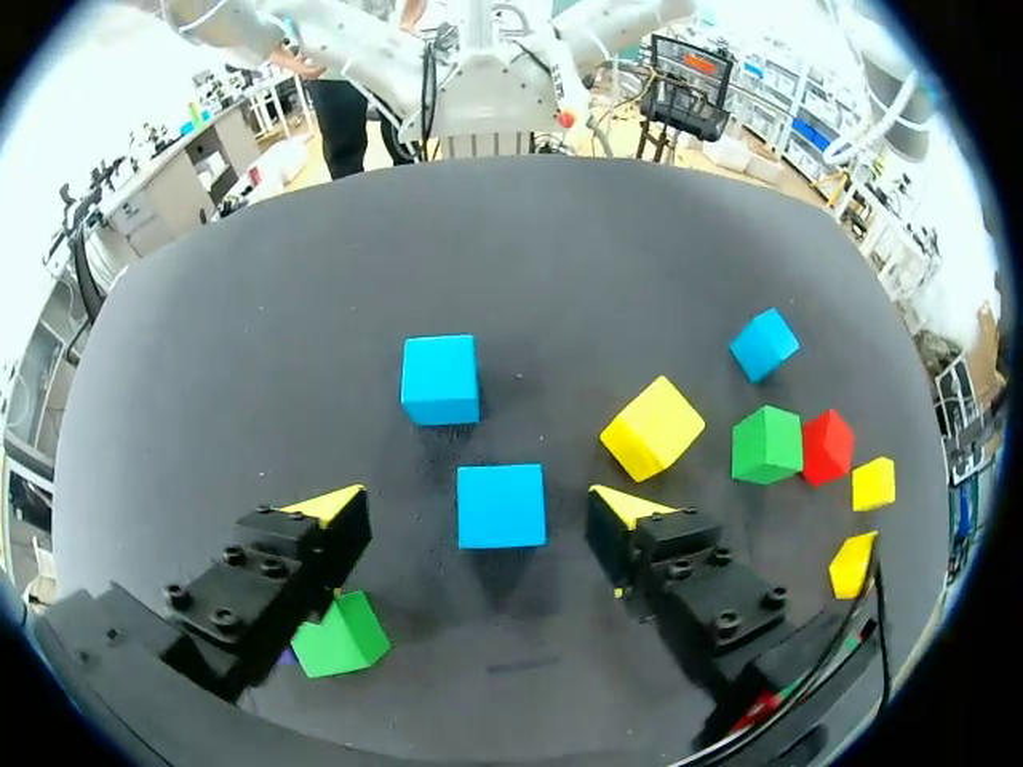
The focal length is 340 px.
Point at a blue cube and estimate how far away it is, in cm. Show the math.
Pixel: (499, 505)
Endpoints: (455, 509), (545, 504)
Span in pixels = √((545 − 455)² + (509 − 504)²) = 90 px
Real span ≈ 3.2 cm
Depth = focal length × real span ÷ span in pixels = 340 × 3.2 ÷ 90 = 12.1 cm
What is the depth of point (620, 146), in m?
1.766
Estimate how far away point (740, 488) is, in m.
0.133
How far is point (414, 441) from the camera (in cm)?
15.3
